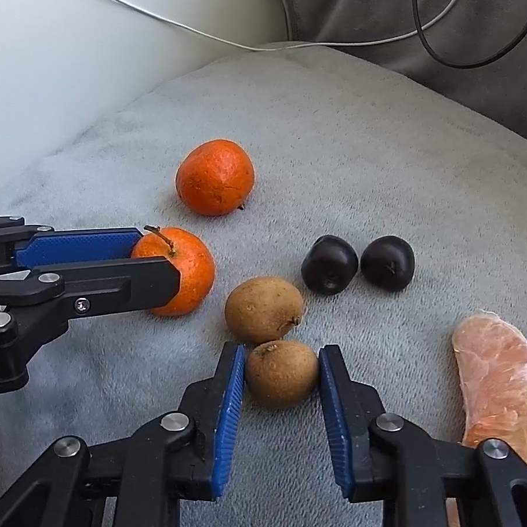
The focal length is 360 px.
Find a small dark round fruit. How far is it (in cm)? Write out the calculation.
Position in the image: (389, 262)
Edge pixels: (388, 236), (388, 290)
Apparent size = 290 - 236 = 54 px
Real size ≈ 2.3 cm
Distance = focal length × real size / apparent size = 360 × 2.3 / 54 = 15.3 cm
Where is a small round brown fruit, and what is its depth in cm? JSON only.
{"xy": [282, 370], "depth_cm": 10.9}
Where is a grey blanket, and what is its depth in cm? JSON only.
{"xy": [360, 155], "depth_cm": 19.8}
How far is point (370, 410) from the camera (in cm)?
8.4
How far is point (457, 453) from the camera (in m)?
0.07
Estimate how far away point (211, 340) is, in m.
0.14
